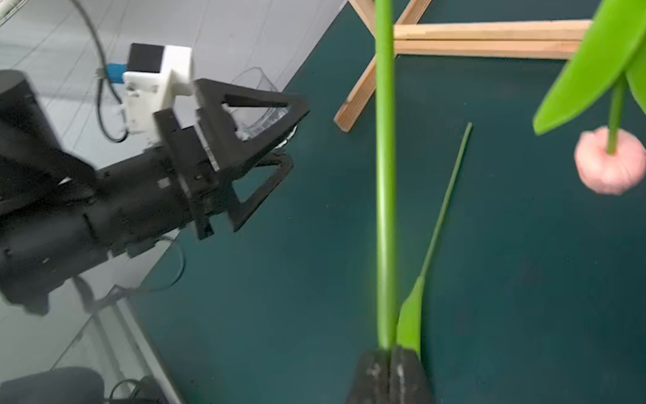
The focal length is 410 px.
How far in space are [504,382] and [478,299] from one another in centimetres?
5.9

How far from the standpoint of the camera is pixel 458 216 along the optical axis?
381mm

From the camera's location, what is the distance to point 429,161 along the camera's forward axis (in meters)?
0.437

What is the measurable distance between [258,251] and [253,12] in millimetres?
398

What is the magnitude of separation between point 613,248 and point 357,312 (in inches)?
8.71

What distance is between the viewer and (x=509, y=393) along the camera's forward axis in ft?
0.949

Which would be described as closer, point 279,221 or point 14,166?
point 14,166

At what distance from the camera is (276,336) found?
44.8 centimetres

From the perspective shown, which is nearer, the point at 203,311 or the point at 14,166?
the point at 14,166

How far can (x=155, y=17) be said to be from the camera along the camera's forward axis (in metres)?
0.627

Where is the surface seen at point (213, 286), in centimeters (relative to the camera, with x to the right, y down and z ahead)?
(-13.1, 9.4, 55.5)

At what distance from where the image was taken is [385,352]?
3.85 inches

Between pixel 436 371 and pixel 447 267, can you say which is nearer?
pixel 436 371

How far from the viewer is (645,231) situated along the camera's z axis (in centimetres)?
27.8

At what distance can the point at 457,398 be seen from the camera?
31.0cm

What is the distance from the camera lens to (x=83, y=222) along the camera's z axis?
0.921 ft

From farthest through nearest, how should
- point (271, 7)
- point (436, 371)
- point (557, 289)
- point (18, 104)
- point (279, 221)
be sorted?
point (271, 7) > point (279, 221) > point (436, 371) > point (557, 289) > point (18, 104)

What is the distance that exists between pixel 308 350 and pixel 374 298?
0.253ft

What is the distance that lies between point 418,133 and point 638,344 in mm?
282

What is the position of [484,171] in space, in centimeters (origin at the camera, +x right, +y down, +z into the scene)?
(15.9, -2.9, 38.7)

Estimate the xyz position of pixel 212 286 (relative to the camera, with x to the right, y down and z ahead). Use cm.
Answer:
(-13.2, 9.3, 55.5)

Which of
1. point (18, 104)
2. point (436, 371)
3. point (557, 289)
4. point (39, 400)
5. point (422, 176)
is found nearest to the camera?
point (18, 104)

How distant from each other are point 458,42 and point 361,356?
0.449 meters
